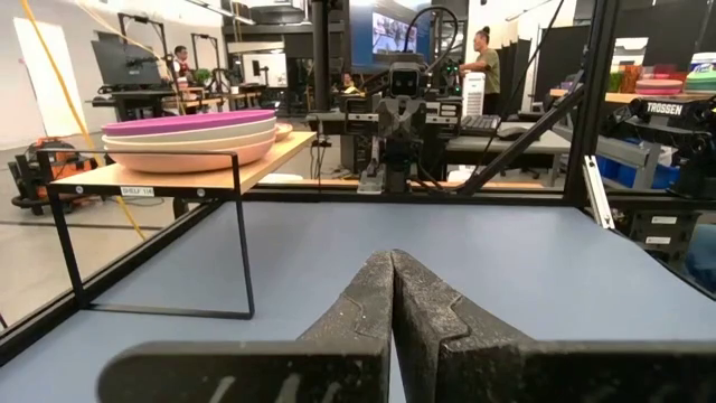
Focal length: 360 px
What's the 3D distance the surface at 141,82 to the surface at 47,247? 6.4 ft
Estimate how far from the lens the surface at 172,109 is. 11.9 ft
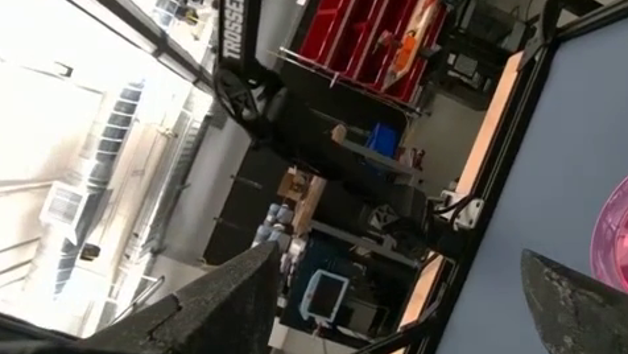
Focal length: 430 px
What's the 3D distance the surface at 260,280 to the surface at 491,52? 10.0 ft
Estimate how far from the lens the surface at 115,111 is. 12.3 ft
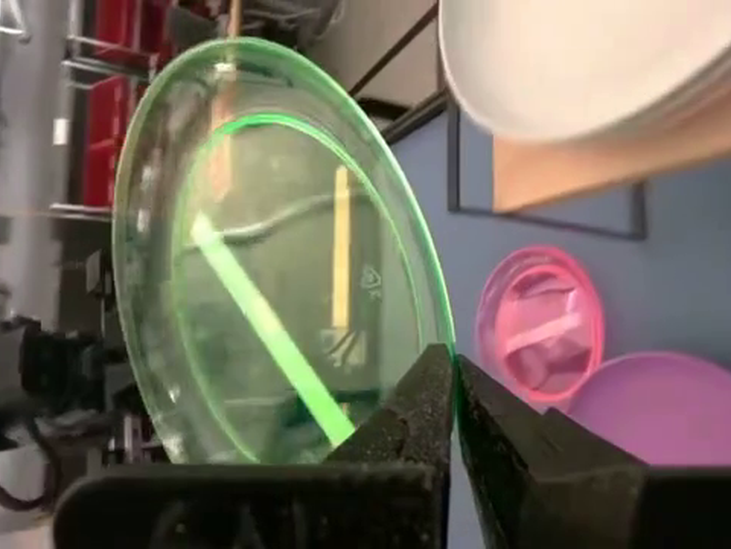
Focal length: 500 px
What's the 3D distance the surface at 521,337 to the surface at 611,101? 1.0 ft
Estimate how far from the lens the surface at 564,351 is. 1.4 ft
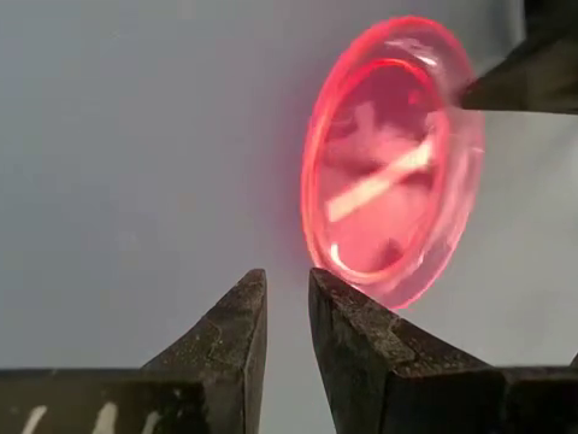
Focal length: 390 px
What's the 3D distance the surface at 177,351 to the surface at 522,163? 1.2 ft
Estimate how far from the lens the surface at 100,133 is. 0.4 ft
